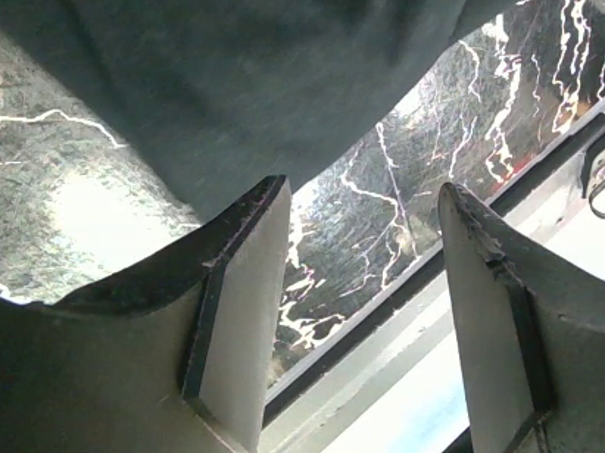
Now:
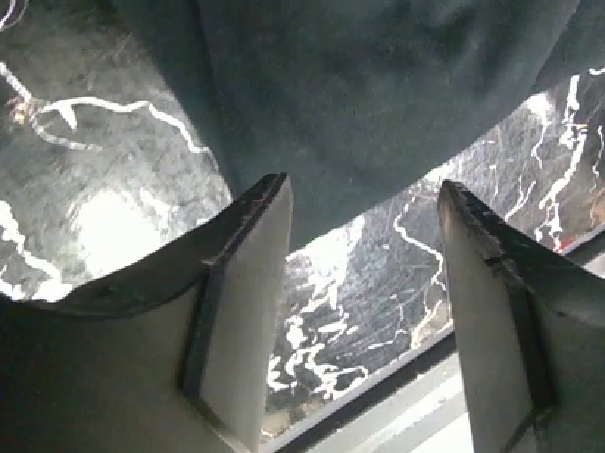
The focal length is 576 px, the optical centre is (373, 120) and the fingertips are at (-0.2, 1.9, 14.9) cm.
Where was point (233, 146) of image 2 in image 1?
[149, 143]
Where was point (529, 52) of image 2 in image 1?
[441, 2]
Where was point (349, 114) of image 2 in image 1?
[263, 94]
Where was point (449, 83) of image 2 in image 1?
[360, 45]
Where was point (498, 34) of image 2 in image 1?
out of view
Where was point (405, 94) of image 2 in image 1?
[316, 64]
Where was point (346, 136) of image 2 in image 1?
[266, 115]
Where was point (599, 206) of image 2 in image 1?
[546, 127]
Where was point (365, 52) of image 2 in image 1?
[265, 29]
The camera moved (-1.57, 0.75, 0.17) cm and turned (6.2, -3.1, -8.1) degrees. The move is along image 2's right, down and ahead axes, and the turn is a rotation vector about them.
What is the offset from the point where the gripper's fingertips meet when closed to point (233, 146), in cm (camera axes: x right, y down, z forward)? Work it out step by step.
Match in image 1: (149, 143)
Lens distortion: small
Corrected for the turn = (149, 143) rotated by (-6.2, 3.1, 8.1) degrees = (177, 175)
Parallax in x = 177 − 233 = -56 px
Pixels from centre = 177 − 373 = -196 px
Depth = (focal length × move right − pixels from centre × move ahead) / parallax = (576 × (-1.57) − (-196) × 0.17) / (-56) = (-904.32 − (-33.32)) / (-56) = -871 / (-56) = 15.6 cm
Right of the camera = (x − centre x) × depth / focal length = (233 − 373) × 15.6 / 576 = -3.8 cm
Down from the camera = (y − centre y) × depth / focal length = (146 − 120) × 15.6 / 576 = 0.7 cm
From the fingertips = (right, down, depth) − fingertips = (-3.8, 0.7, 15.6) − (-0.2, 1.9, 14.9) = (-3.6, -1.2, 0.7) cm
If I closed now, would that point be between the fingertips? maybe
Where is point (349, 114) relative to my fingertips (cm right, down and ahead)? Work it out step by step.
Match in image 1: (263, 94)
Lens distortion: small
Corrected for the turn = (263, 94) rotated by (-6.2, 3.1, 8.1) degrees = (295, 143)
Parallax in x = 295 − 349 = -54 px
Pixels from centre = 295 − 373 = -78 px
Depth = (focal length × move right − pixels from centre × move ahead) / parallax = (576 × (-1.57) − (-78) × 0.17) / (-54) = (-904.32 − (-13.26)) / (-54) = -891.06 / (-54) = 16.5 cm
Right of the camera = (x − centre x) × depth / focal length = (349 − 373) × 16.5 / 576 = -0.7 cm
Down from the camera = (y − centre y) × depth / focal length = (114 − 120) × 16.5 / 576 = -0.2 cm
From the fingertips = (right, down, depth) − fingertips = (-0.7, -0.2, 16.5) − (-0.2, 1.9, 14.9) = (-0.5, -2.1, 1.6) cm
If I closed now, would that point be between the fingertips? no
